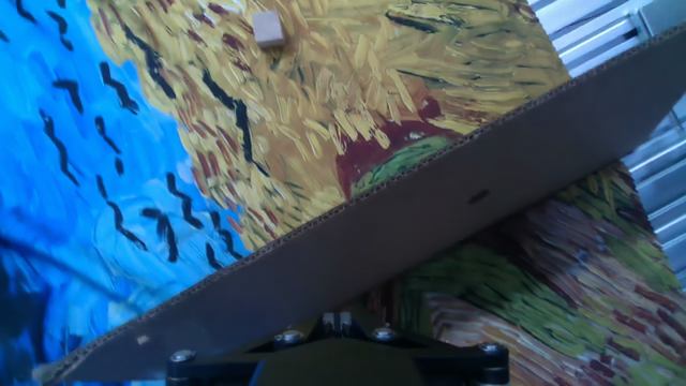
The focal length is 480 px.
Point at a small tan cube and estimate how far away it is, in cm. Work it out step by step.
Position in the image: (270, 38)
Opposite edges: (254, 33), (281, 27)
Span in pixels = sqrt((281 - 254)^2 + (33 - 27)^2) = 28 px
Real span ≈ 3.0 cm
Distance from the camera = focal length * real span / span in pixels = 480 * 3.0 / 28 = 51.4 cm
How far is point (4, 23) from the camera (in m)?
0.549
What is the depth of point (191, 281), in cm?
57.0
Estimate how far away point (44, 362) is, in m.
0.568
